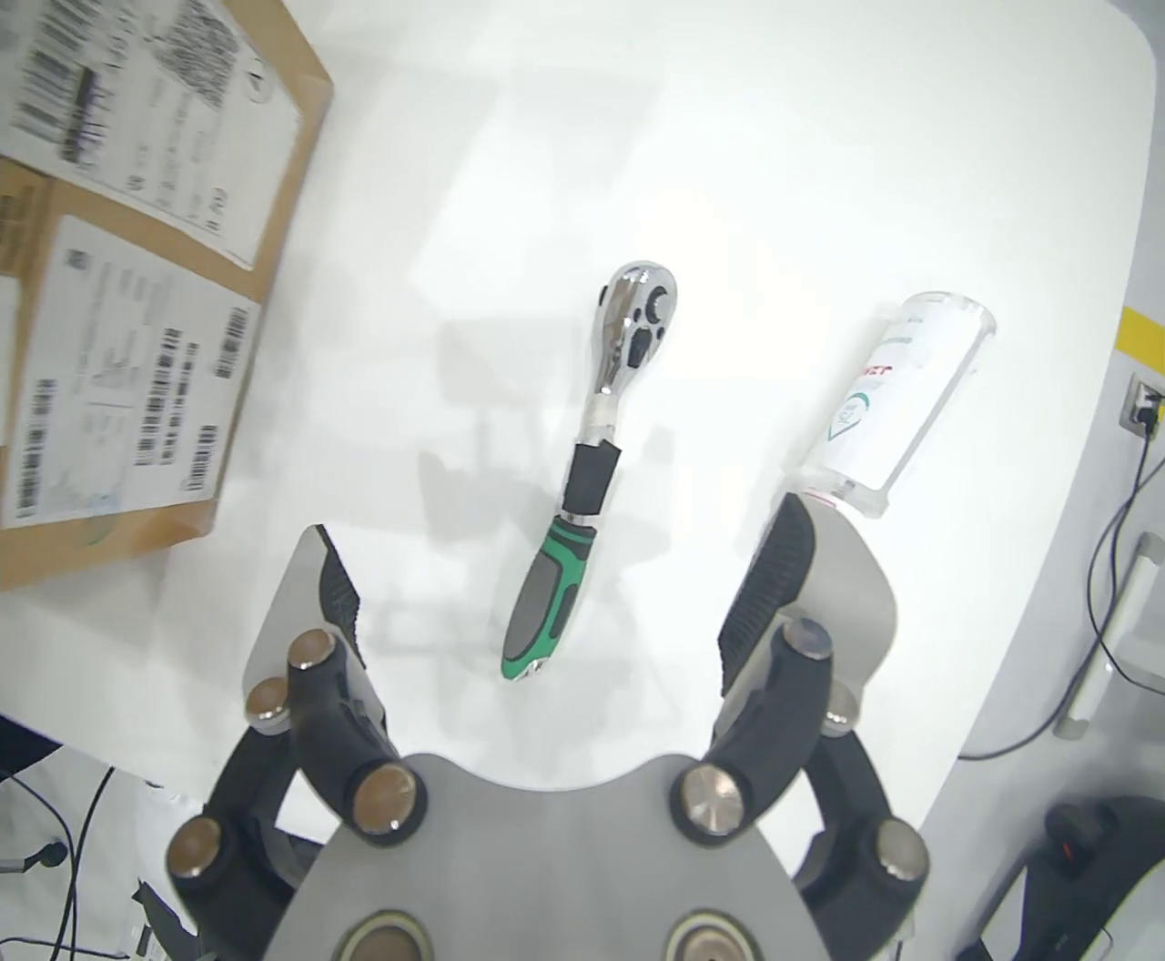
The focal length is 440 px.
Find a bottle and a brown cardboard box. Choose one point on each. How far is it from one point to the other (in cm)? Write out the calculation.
Bottle: pixel (932, 341), depth ~ 18.0 cm
Brown cardboard box: pixel (119, 531), depth ~ 17.5 cm
Difference across the image ~ 35.3 cm
Depth difference = 18.0 - 17.5 = 0.5 cm
Total distance = sqrt(difference across the image**2 + depth difference**2) = sqrt(35.3**2 + 0.5**2) = 35.3 cm
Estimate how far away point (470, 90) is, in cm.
20.9
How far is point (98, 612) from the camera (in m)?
0.237
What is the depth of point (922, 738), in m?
0.231
